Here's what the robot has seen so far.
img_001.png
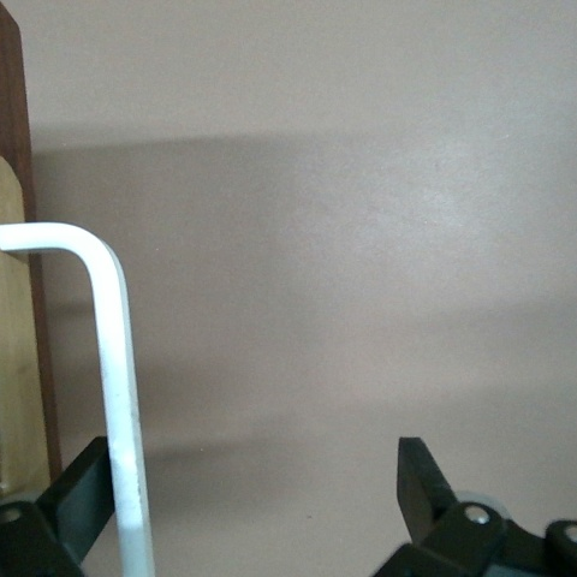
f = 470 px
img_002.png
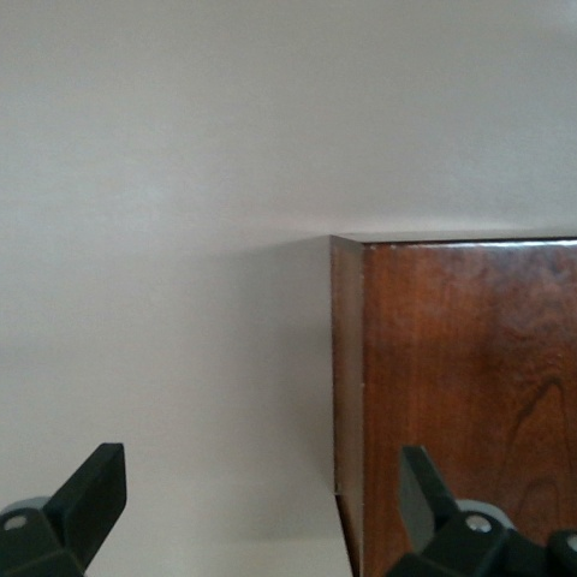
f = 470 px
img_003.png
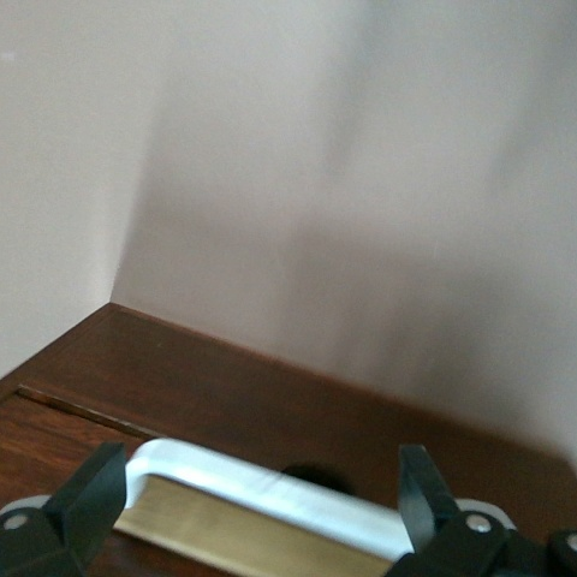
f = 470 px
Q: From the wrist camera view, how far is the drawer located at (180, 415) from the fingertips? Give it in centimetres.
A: Approx. 9.8 centimetres.
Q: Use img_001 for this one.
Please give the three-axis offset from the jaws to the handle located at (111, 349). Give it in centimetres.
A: Left: 4.0 centimetres, up: 4.9 centimetres, back: 2.9 centimetres.
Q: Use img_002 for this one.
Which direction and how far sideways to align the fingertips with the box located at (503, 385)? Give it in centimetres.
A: Right: 18.3 centimetres.
